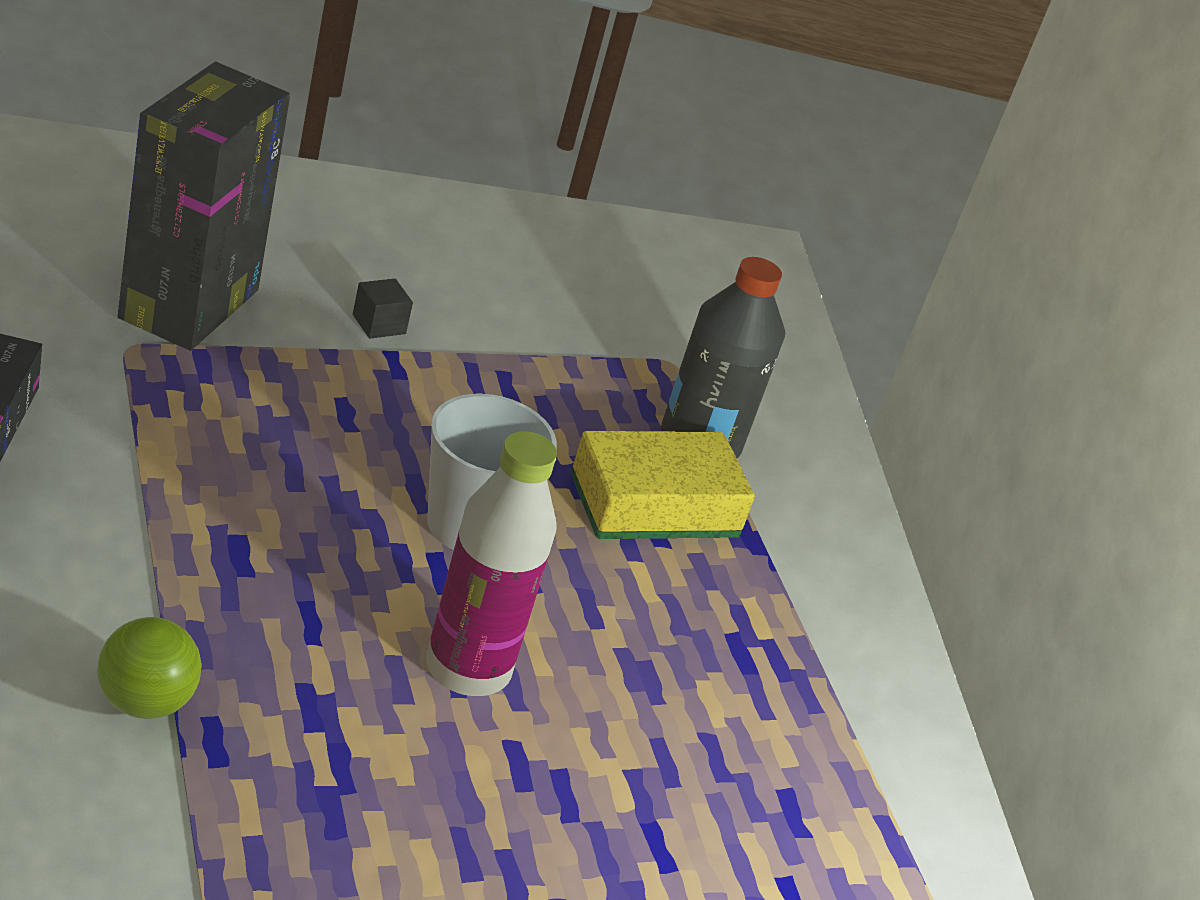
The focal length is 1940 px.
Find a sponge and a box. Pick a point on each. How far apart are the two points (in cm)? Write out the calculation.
Sponge: at (661, 485), depth: about 131.0 cm
Box: at (201, 203), depth: about 129.0 cm
Offset in the image plane: about 36.0 cm
Depth offset = 131.0 - 129.0 = 2.0 cm
Total distance = sqrt(offset in the image plane^2 + depth offset^2) = sqrt(36.0^2 + 2.0^2) = 36.1 cm
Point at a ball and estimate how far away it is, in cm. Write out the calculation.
Position in the image: (149, 668)
Edge pixels: (98, 668), (200, 668)
Span in the image = 200 - 98 = 102 px
True span: about 5.5 cm
Distance from the camera = focal length * true span / span in the image = 1940 * 5.5 / 102 = 104.6 cm
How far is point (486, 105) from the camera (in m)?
3.17
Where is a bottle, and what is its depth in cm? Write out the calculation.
Position in the image: (495, 571)
Edge pixels: (454, 550), (541, 575)
Span in the image = sqrt((541 - 454)^2 + (575 - 550)^2) = 91 px
True span: about 5.3 cm
Distance from the camera = focal length * true span / span in the image = 1940 * 5.3 / 91 = 113.0 cm
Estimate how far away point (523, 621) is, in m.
1.15
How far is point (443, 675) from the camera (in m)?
1.17
